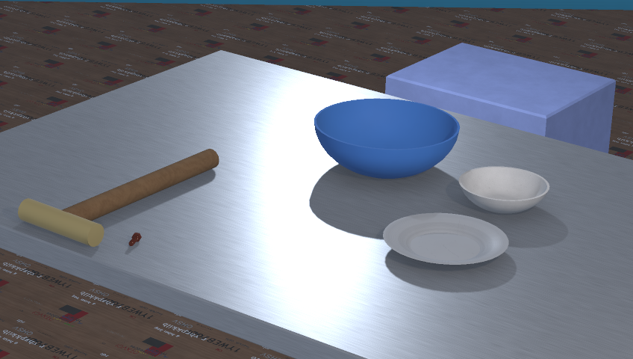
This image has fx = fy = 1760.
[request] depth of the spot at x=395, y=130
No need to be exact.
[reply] About 2.3 meters
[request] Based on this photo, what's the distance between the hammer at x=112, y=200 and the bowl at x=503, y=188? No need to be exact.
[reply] About 0.5 meters
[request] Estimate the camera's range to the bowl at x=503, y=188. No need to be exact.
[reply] About 2.2 meters
